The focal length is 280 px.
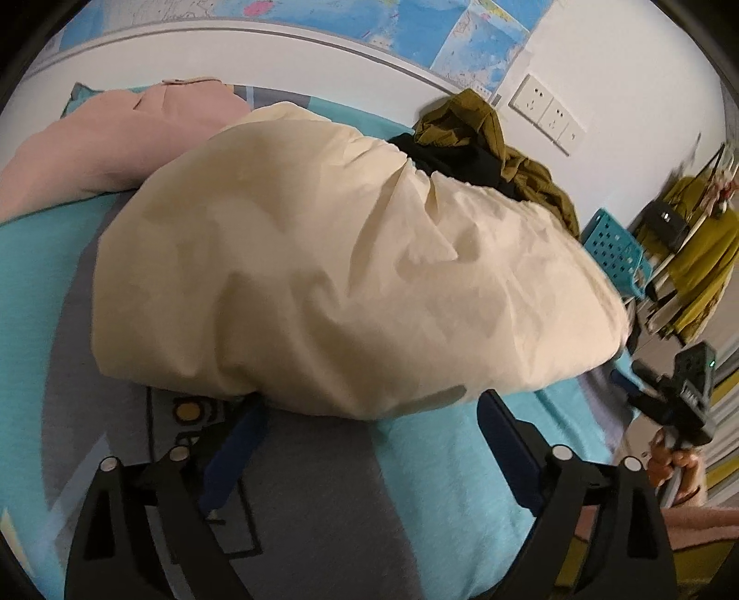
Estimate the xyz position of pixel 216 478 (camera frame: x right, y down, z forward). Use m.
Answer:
(-0.043, 0.045, 0.063)

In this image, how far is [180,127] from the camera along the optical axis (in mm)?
148

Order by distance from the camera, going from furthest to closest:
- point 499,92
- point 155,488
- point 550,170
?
point 550,170 → point 499,92 → point 155,488

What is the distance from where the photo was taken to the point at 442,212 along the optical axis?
0.173 metres

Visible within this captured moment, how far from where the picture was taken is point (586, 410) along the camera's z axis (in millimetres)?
200

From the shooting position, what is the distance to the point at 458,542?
0.335ft

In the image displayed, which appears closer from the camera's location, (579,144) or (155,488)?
(155,488)

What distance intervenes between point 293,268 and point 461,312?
0.076 meters

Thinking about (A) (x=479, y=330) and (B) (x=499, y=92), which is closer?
(A) (x=479, y=330)

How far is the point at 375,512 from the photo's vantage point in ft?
0.334

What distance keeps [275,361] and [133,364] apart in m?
0.053

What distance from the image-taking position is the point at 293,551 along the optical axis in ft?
0.261

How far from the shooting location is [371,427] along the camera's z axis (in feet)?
0.416

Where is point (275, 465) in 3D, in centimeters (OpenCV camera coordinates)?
(-3.8, 5.9, 9.9)

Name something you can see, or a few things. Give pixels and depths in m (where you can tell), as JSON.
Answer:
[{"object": "bed", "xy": [444, 466], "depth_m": 0.126}, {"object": "blue perforated basket", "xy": [614, 249]}, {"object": "cream garment", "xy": [351, 259], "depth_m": 0.129}, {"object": "pink garment", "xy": [116, 134]}]

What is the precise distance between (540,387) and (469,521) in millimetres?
87

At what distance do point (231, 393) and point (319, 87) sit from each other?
0.413m

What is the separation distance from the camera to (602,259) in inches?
26.09
